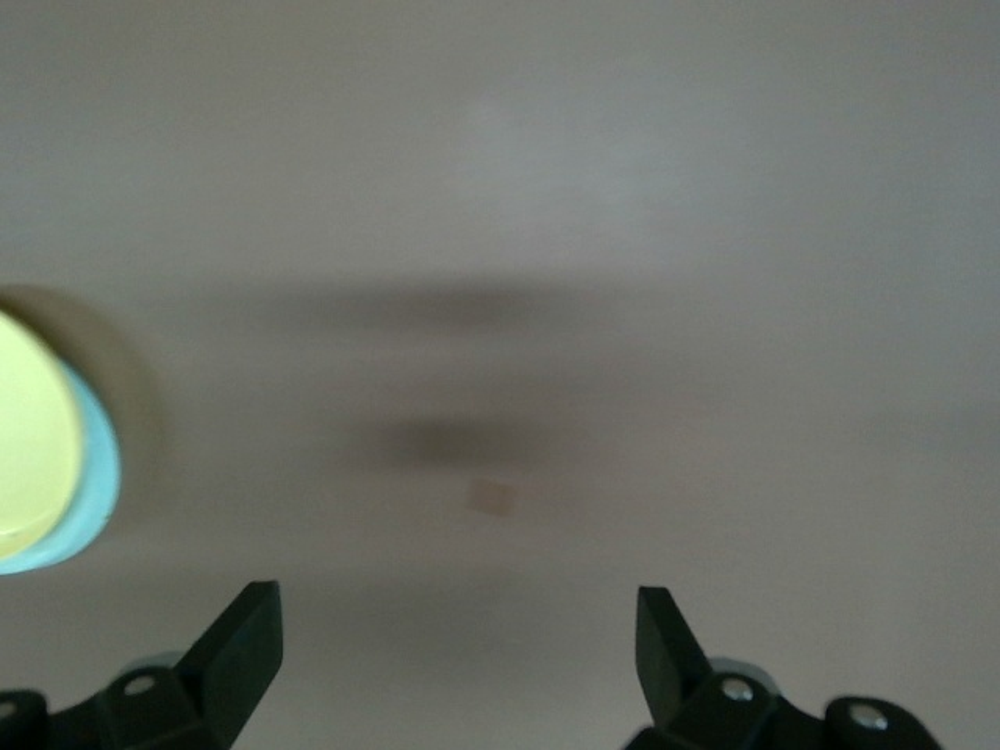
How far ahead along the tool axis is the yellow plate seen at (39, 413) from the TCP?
Around 22.2 cm forward.
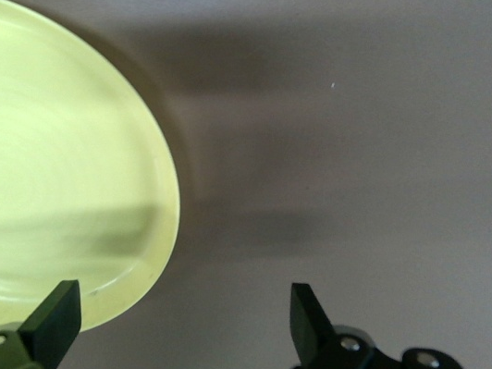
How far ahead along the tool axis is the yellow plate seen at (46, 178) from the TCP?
Around 2.3 cm forward.
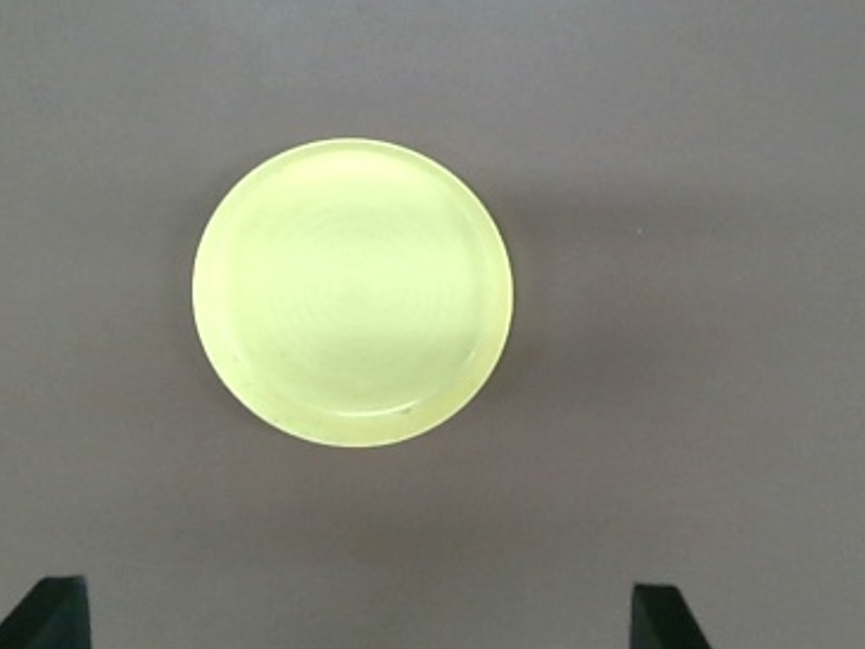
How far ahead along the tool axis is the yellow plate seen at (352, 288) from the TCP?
Around 37.9 cm forward.
